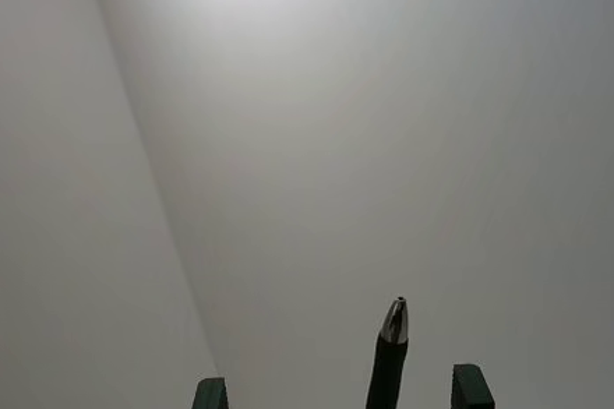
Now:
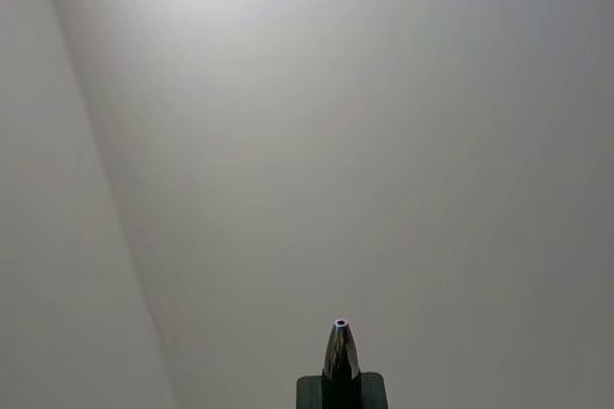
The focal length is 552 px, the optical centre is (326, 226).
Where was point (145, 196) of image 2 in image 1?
[186, 182]
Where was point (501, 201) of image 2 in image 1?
[523, 185]
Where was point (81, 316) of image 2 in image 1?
[128, 294]
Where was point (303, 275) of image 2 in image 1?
[336, 255]
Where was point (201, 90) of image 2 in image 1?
[239, 81]
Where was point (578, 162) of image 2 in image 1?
[595, 148]
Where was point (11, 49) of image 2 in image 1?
[61, 45]
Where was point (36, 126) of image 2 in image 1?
[85, 117]
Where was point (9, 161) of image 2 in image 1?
[61, 150]
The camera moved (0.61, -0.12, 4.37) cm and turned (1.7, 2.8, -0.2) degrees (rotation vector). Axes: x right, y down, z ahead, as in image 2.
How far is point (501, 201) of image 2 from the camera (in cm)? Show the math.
In image 1: (523, 185)
Lens distortion: small
With the camera's turn undone = (523, 185) rotated by (-1.7, -2.8, 0.2) degrees = (493, 203)
Shift in x = 493 - 501 = -8 px, too small to triangulate
Depth by eye ≈ 50.3 cm
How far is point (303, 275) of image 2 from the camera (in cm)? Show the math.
In image 1: (336, 255)
Lens distortion: small
With the camera's turn undone = (336, 255) rotated by (-1.7, -2.8, 0.2) degrees = (309, 271)
Shift in x = 309 - 303 = 6 px, too small to triangulate
Depth by eye ≈ 69.0 cm
